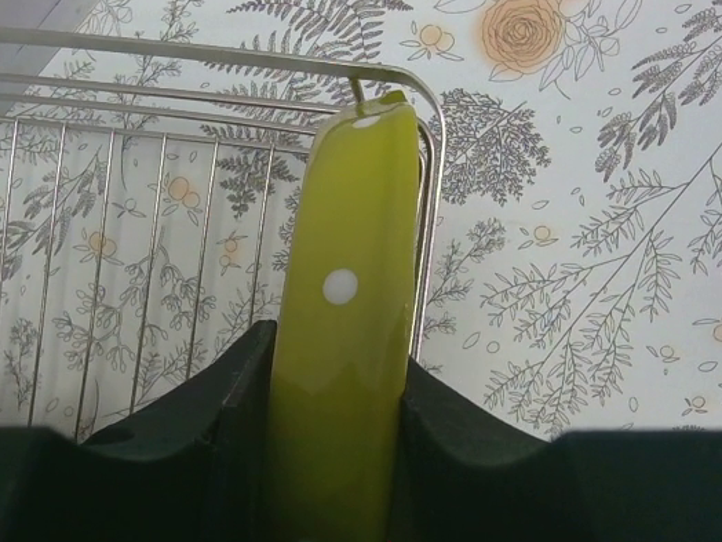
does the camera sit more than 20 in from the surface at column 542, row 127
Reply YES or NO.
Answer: NO
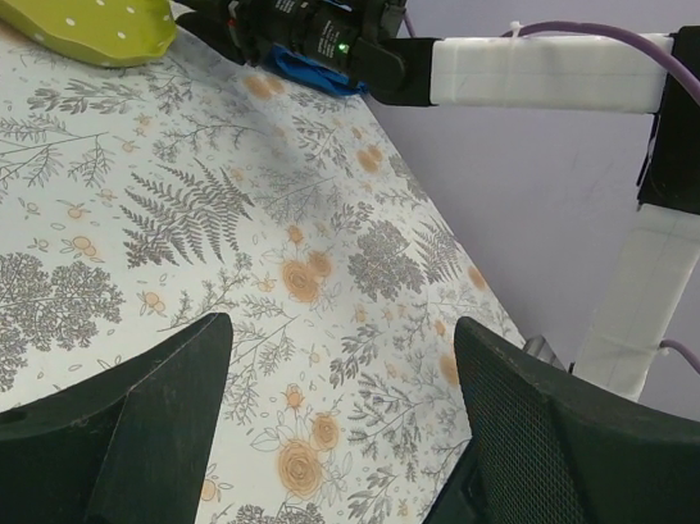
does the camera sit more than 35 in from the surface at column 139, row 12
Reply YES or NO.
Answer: NO
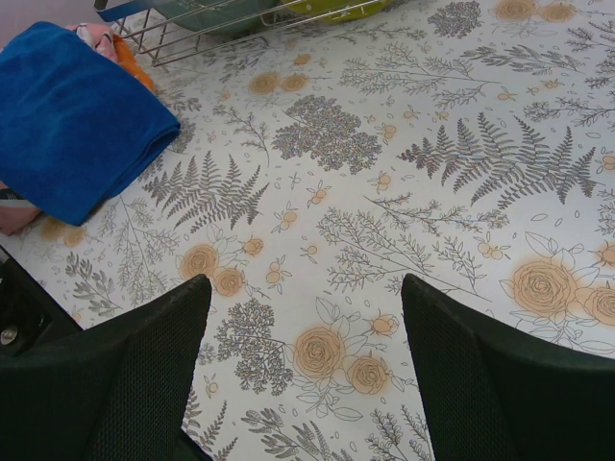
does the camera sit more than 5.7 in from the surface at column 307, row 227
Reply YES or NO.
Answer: YES
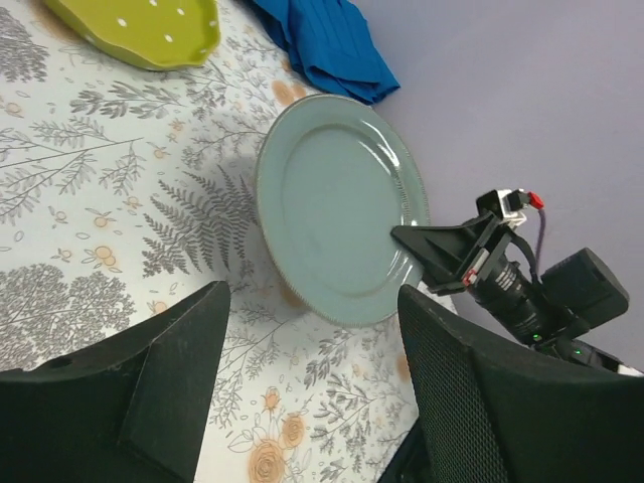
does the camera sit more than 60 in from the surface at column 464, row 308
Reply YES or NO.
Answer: NO
